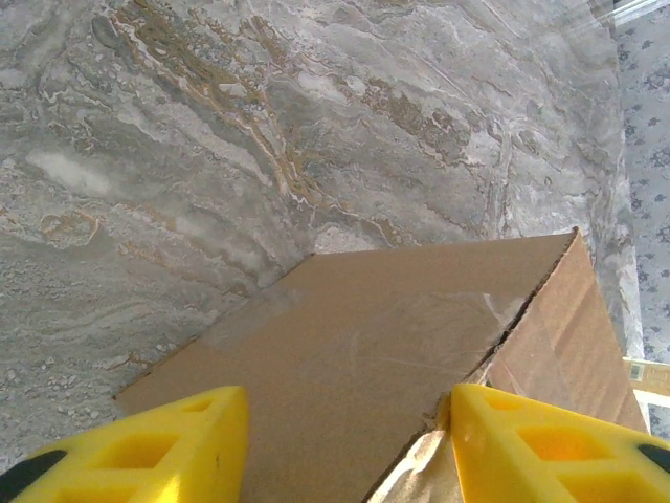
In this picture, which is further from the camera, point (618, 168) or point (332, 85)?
point (618, 168)

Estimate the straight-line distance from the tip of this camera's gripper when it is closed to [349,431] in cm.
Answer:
0.7

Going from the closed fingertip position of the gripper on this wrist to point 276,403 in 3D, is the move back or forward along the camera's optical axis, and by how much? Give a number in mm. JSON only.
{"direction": "forward", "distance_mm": 26}

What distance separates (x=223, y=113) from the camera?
231 millimetres

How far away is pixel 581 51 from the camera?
19.87 inches

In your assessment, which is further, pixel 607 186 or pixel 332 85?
pixel 607 186

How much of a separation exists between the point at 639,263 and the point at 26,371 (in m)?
0.775

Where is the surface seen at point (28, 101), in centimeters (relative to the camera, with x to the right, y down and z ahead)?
(-13.7, -6.6, 17.9)

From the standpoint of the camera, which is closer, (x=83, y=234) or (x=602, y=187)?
(x=83, y=234)

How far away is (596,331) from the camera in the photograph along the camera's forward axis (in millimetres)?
132

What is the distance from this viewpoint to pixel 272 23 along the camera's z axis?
25.2 centimetres

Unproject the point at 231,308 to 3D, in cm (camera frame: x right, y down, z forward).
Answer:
(-6.1, 3.2, 23.0)

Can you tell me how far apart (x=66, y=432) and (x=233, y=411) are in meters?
0.151

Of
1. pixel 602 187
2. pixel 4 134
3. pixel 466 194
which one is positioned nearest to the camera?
pixel 4 134

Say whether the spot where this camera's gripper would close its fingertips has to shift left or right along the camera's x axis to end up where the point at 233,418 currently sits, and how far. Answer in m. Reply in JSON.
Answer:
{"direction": "left", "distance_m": 0.023}

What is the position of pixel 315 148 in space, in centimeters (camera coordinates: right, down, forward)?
(-1.6, -6.8, 26.8)

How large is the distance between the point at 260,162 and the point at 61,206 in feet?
0.341

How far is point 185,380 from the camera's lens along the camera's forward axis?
0.554 feet

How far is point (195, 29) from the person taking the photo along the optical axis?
0.223m

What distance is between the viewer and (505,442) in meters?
0.063

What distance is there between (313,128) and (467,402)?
22.2 centimetres

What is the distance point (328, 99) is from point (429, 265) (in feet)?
0.533

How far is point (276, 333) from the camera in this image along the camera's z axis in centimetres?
16.9

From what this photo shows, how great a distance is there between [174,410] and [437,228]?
0.932ft

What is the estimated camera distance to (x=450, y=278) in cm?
14.3

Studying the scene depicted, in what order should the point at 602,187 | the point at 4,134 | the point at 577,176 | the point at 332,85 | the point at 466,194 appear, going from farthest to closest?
the point at 602,187, the point at 577,176, the point at 466,194, the point at 332,85, the point at 4,134

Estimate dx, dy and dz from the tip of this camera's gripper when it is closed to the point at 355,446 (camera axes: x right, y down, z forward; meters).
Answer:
(0.002, 0.008, -0.003)
